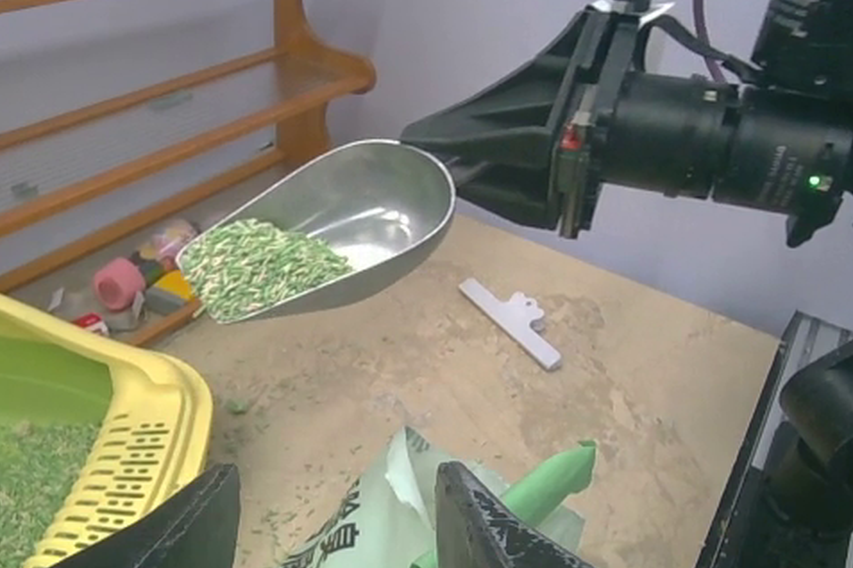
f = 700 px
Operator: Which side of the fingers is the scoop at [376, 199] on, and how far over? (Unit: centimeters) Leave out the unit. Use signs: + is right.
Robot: 1.0
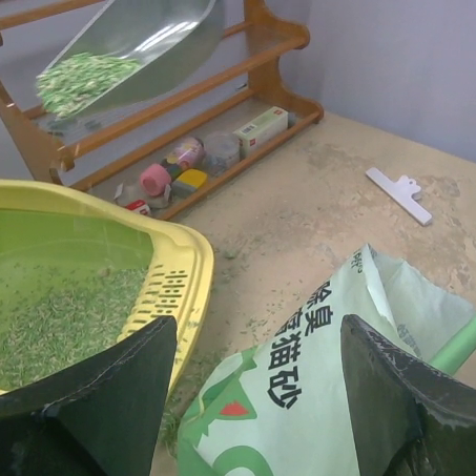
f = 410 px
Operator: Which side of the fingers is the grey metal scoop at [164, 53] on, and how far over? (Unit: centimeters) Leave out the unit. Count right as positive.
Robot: -6.4
